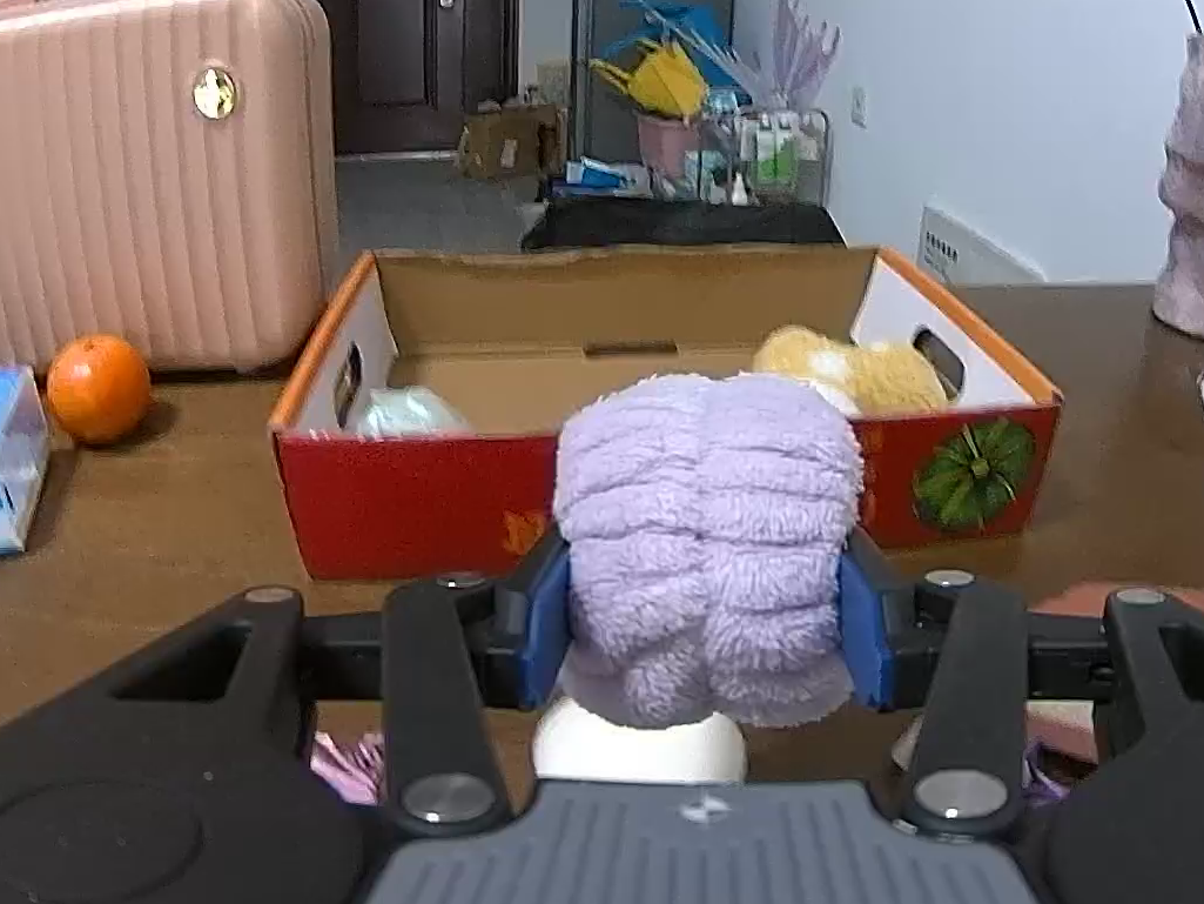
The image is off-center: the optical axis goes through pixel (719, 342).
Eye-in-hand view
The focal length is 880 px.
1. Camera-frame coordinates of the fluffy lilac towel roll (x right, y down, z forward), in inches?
(0.0, 1.1, 5.3)
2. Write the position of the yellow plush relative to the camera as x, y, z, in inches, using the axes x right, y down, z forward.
(3.0, 1.0, 16.6)
